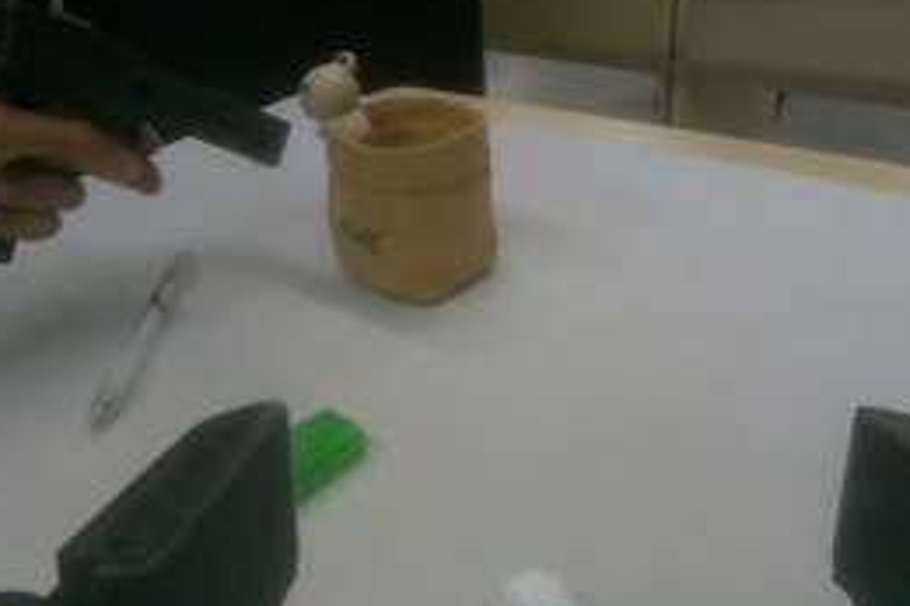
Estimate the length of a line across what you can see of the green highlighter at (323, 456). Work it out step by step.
Real span ~ 2.5 cm
Opposite edges: (298, 422), (338, 476)
Span in pixels = sqrt((338 - 298)**2 + (476 - 422)**2) = 67 px
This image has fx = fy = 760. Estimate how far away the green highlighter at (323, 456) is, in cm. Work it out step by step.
Distance = focal length * real span / span in pixels = 760 * 2.5 / 67 = 28.4 cm
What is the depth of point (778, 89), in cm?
163.4
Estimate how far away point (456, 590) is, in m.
0.23
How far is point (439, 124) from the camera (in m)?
0.36
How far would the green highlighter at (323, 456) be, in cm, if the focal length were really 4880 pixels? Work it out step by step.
Distance = focal length * real span / span in pixels = 4880 * 2.5 / 67 = 182.1 cm
